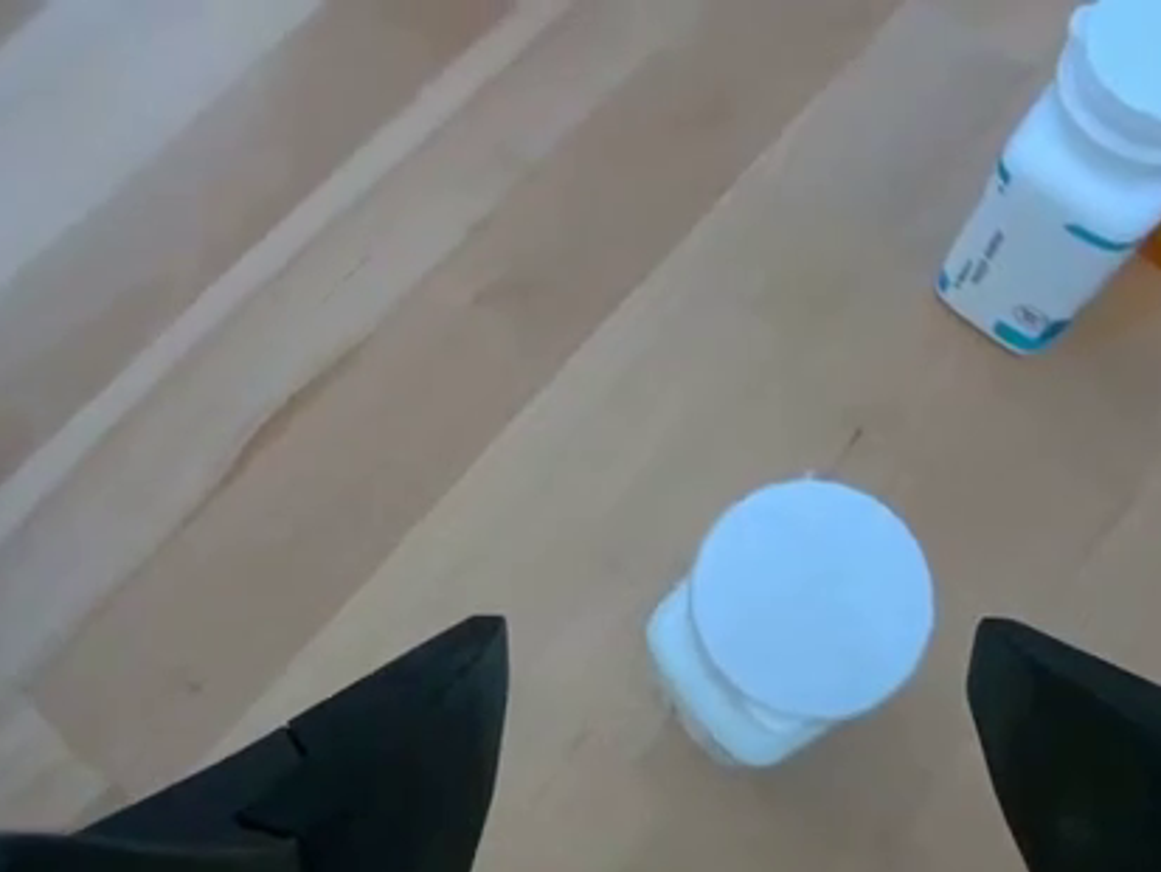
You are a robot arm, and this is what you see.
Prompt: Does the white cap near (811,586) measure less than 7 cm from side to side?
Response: yes

